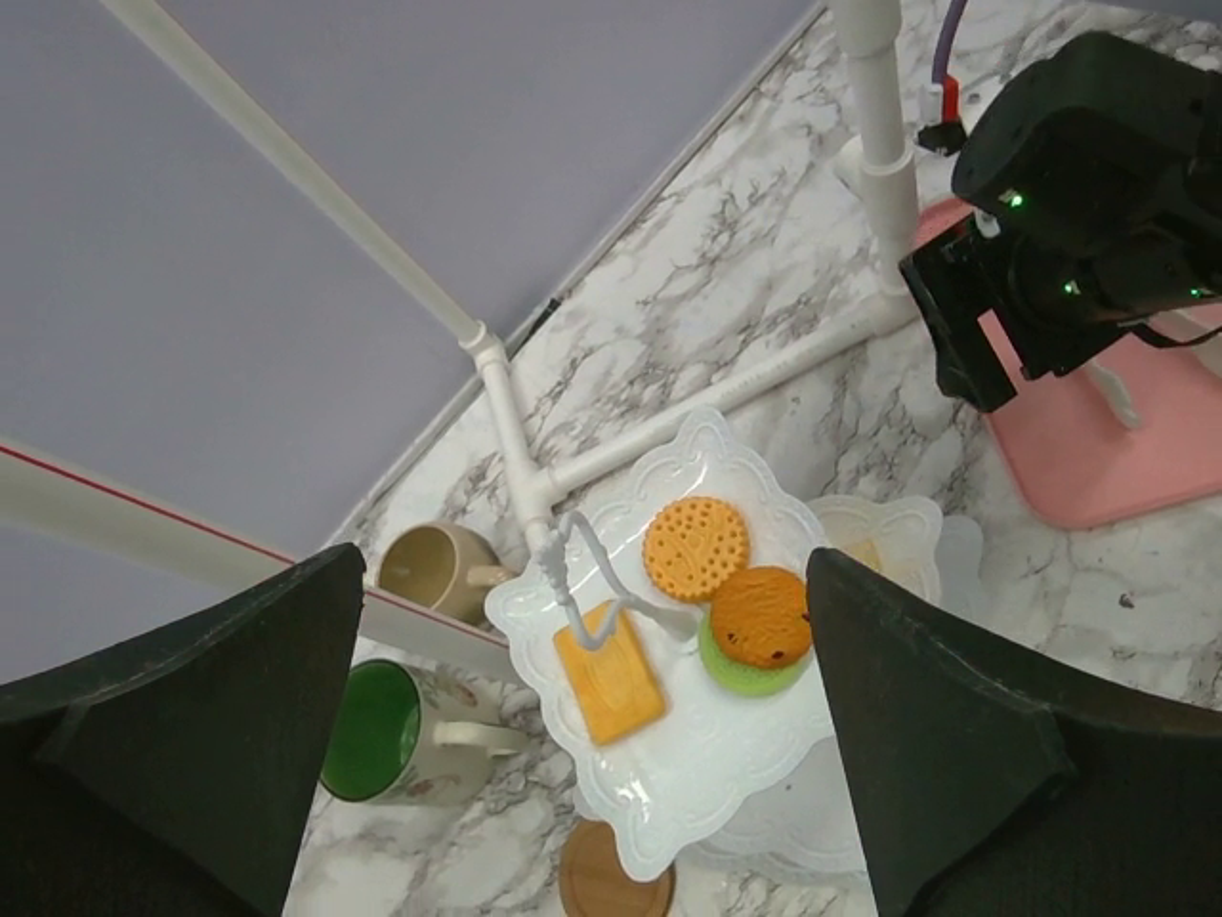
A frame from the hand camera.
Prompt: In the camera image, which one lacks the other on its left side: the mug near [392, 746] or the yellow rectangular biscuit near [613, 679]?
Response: The mug

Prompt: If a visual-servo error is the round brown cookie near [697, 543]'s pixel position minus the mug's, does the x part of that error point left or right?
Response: Right

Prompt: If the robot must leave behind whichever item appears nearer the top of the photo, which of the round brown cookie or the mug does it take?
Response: The mug

